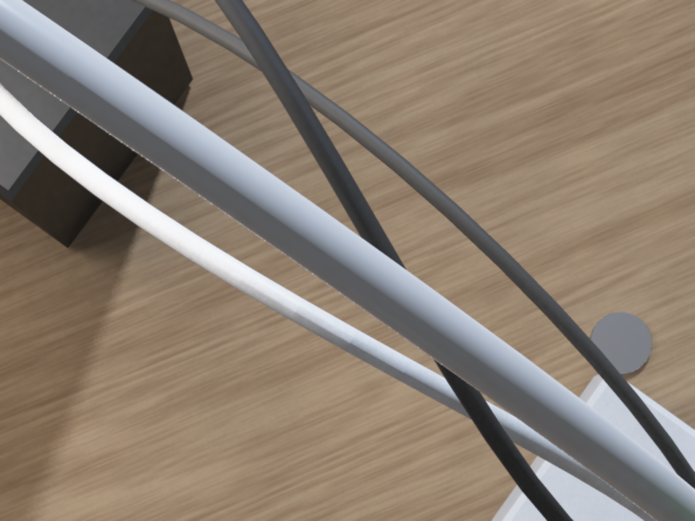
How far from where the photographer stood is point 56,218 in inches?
27.00

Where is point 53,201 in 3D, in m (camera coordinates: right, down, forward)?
(-0.087, -0.017, 0.665)

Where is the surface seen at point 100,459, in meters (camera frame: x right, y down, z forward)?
(-0.080, 0.065, 0.731)

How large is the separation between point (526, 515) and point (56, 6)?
20.9 centimetres

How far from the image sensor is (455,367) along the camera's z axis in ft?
1.429

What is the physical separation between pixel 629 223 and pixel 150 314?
160mm

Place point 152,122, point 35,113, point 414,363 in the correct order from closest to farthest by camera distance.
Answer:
1. point 152,122
2. point 414,363
3. point 35,113

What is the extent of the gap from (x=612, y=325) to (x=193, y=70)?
0.161 metres

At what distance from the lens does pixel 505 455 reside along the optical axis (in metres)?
0.483

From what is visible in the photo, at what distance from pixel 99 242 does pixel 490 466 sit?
0.147 meters

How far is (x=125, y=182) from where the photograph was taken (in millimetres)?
739

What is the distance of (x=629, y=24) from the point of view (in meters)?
0.744

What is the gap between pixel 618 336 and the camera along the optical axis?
28.83 inches

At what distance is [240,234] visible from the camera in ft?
2.420

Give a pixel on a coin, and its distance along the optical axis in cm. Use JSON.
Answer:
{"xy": [622, 340], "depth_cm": 73.2}

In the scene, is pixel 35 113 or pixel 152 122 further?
pixel 35 113

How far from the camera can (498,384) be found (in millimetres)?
440

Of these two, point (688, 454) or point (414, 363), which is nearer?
point (414, 363)
